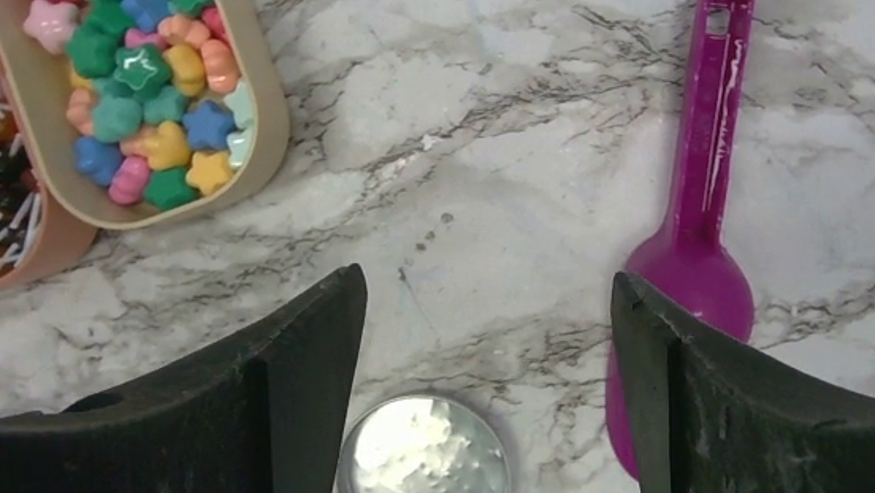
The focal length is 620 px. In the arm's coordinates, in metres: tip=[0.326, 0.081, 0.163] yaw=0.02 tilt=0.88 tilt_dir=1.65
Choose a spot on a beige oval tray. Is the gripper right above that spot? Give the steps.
Beige oval tray: pixel (37, 75)
Spot straight below the gripper: (521, 249)
Error right in the picture ≈ -0.216 m
Error up in the picture ≈ 0.083 m
Picture right, in the arm's axes = (cos(yaw), sin(yaw)) = (cos(0.02), sin(0.02)) = (1.000, 0.020)
Picture up, in the arm's axes = (-sin(yaw), cos(yaw)) = (-0.020, 1.000)
Move = error right · picture right + error up · picture up = -0.216 · (1.000, 0.020) + 0.083 · (-0.020, 1.000) = (-0.218, 0.079) m
New position = tip + move = (0.326, 0.081) + (-0.218, 0.079) = (0.108, 0.160) m
Length of the move = √((-0.218)² + 0.079²) = 0.232 m
Lined up (within 0.02 m)? 0.232 ≥ 0.02, so no
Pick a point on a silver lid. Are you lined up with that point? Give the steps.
Silver lid: pixel (425, 476)
Spot straight below the gripper: (521, 249)
Error right in the picture ≈ -0.049 m
Error up in the picture ≈ -0.112 m
Picture right, in the arm's axes = (cos(yaw), sin(yaw)) = (cos(0.02), sin(0.02)) = (1.000, 0.020)
Picture up, in the arm's axes = (-sin(yaw), cos(yaw)) = (-0.020, 1.000)
Move = error right · picture right + error up · picture up = -0.049 · (1.000, 0.020) + (-0.112) · (-0.020, 1.000) = (-0.047, -0.113) m
New position = tip + move = (0.326, 0.081) + (-0.047, -0.113) = (0.279, -0.032) m
Length of the move = √((-0.047)² + (-0.113)²) = 0.122 m
Lined up (within 0.02 m)? 0.122 ≥ 0.02, so no
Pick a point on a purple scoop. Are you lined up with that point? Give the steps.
Purple scoop: pixel (685, 262)
Spot straight below the gripper: (521, 249)
Error right in the picture ≈ 0.072 m
Error up in the picture ≈ -0.004 m
Picture right, in the arm's axes = (cos(yaw), sin(yaw)) = (cos(0.02), sin(0.02)) = (1.000, 0.020)
Picture up, in the arm's axes = (-sin(yaw), cos(yaw)) = (-0.020, 1.000)
Move = error right · picture right + error up · picture up = 0.072 · (1.000, 0.020) + (-0.004) · (-0.020, 1.000) = (0.072, -0.003) m
New position = tip + move = (0.326, 0.081) + (0.072, -0.003) = (0.398, 0.078) m
Length of the move = √(0.072² + (-0.003)²) = 0.072 m
Lined up (within 0.02 m)? 0.072 ≥ 0.02, so no
